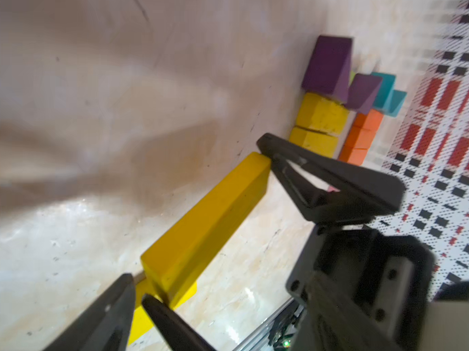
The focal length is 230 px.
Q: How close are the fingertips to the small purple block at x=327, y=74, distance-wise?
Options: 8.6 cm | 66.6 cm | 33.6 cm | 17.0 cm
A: 17.0 cm
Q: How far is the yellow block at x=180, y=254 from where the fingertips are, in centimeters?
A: 2.1 cm.
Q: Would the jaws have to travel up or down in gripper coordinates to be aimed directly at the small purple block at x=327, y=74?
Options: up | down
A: up
